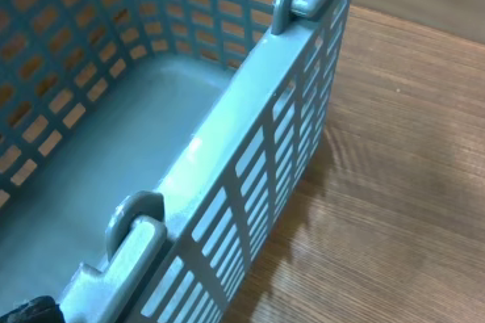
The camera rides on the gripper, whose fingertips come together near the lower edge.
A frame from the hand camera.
[request] Identify whether the grey plastic lattice basket at <33, 25> is left or right of the gripper in the image.
[reply] Left.
[request] For pointing straight at the grey plastic lattice basket at <33, 25>, is the needed shift up or down in the camera frame?
[reply] Up.
[request] Project the fingertip-to-grey plastic lattice basket at <33, 25> vector onto the approach axis: how long is it?
[reply] 11.7 in.
